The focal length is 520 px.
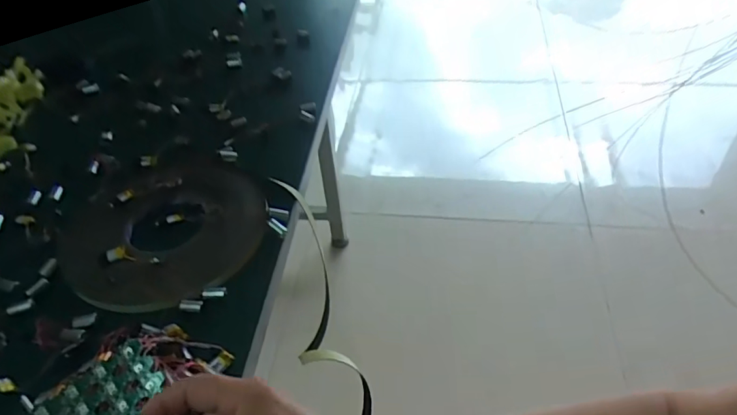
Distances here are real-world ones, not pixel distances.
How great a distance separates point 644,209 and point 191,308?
1.417 metres

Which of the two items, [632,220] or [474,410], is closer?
[632,220]

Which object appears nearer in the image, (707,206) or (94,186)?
(94,186)

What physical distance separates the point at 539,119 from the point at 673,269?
105.1 centimetres

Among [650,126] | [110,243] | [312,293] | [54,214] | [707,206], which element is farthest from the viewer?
[650,126]

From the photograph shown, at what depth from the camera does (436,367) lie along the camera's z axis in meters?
1.736

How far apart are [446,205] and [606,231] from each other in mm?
456

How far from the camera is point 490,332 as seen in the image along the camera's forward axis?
1677 millimetres

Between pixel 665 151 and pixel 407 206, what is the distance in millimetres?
850

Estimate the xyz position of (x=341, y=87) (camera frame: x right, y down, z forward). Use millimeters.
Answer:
(-109, -481, 2073)

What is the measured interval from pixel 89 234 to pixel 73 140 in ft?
0.631

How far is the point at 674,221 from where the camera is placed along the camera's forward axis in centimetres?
145.8

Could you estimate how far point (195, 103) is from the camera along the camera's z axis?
0.666 meters

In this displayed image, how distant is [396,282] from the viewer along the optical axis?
1636 mm

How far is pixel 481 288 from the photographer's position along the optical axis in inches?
63.29

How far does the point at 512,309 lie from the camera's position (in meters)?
1.634

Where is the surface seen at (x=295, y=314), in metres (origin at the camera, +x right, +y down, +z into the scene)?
(-0.182, 0.266, 1.281)

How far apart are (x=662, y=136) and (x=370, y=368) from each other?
3.935 ft

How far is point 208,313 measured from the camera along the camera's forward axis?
0.429m

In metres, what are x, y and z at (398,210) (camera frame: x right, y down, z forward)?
(0.088, 0.008, 1.493)

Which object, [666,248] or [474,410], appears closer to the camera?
[666,248]

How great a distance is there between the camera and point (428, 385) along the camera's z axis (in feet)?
5.755

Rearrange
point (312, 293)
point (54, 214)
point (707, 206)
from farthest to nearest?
point (707, 206) > point (312, 293) > point (54, 214)
